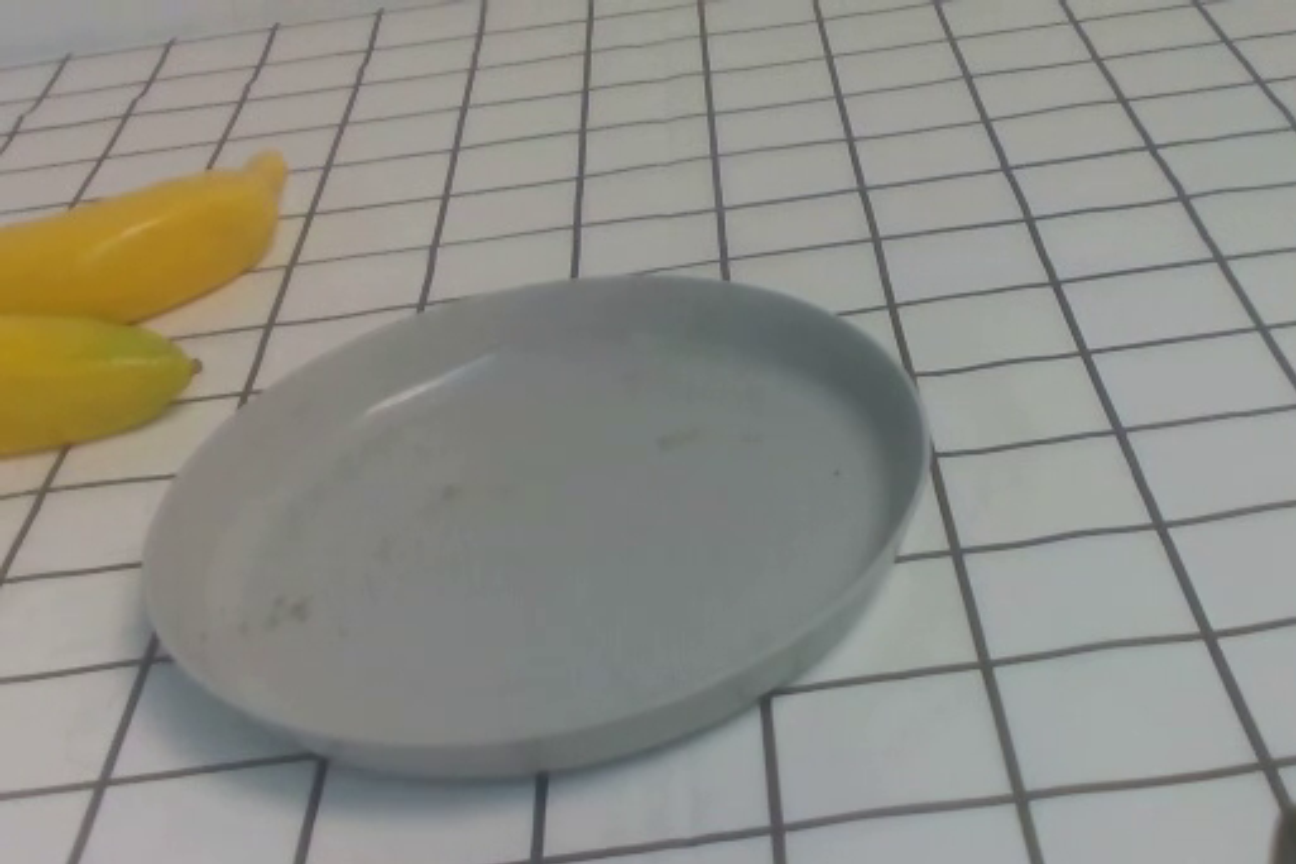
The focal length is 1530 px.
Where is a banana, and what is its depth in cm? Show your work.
Pixel: (137, 253)
Endpoints: (130, 193), (163, 310)
Apparent size = sqrt((163 - 130)^2 + (310 - 193)^2) = 122 px
Real size ≈ 3.7 cm
Depth = focal length * real size / apparent size = 1530 * 3.7 / 122 = 46.4 cm
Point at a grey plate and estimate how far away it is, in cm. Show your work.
Pixel: (531, 531)
Endpoints: (148, 593), (925, 464)
Apparent size = sqrt((925 - 148)^2 + (593 - 464)^2) = 788 px
Real size ≈ 18.6 cm
Depth = focal length * real size / apparent size = 1530 * 18.6 / 788 = 36.1 cm
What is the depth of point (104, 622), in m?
0.383
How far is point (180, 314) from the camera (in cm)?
50.1
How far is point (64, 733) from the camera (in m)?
0.353
